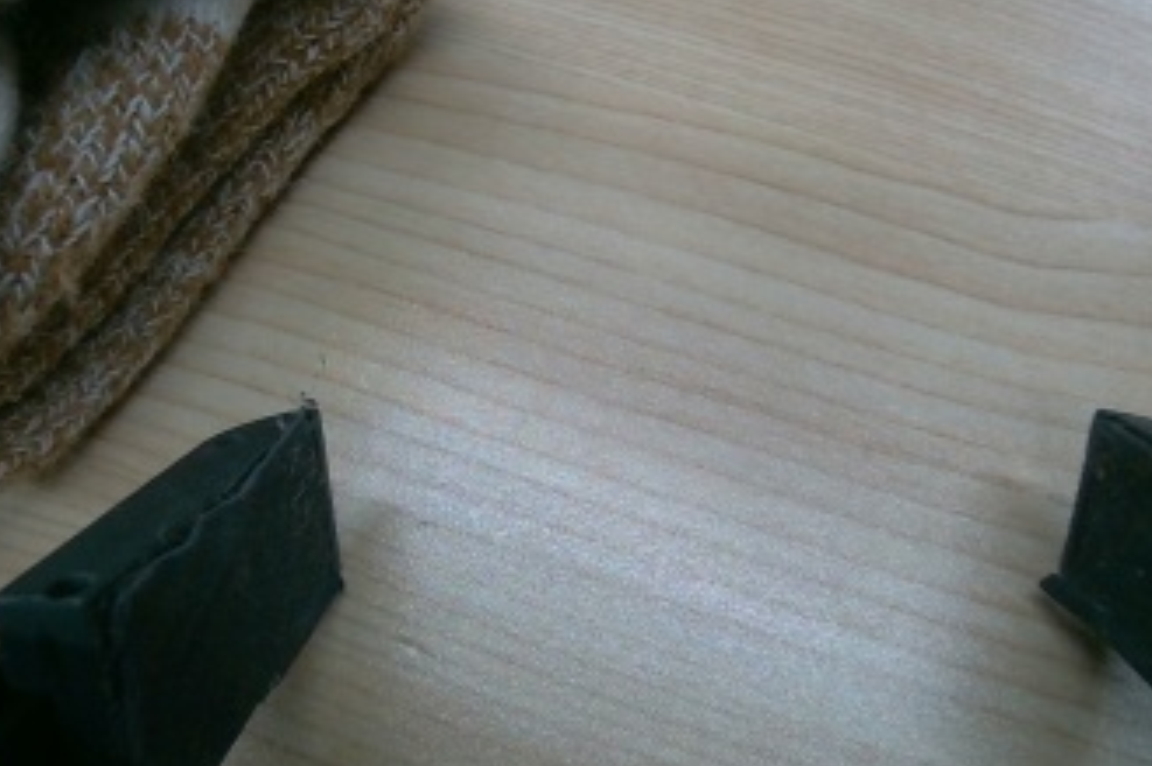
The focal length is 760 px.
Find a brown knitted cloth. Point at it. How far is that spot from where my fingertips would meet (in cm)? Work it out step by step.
Where the fingertips would meet: pixel (692, 445), depth ≈ 11.2 cm
Brown knitted cloth: pixel (134, 190), depth ≈ 8.9 cm
Forward = object depth - fingertip depth = 8.9 - 11.2 = -2.3 cm
Right of the fingertips ≈ -6.8 cm
Down from the fingertips ≈ -3.2 cm
Straight-line distance = √(forward² + right² + down²) = √((-2.3)² + (-6.8)² + (-3.2)²) = 7.9 cm
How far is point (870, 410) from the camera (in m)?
0.107
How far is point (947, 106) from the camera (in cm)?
13.3
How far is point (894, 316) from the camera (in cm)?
11.3
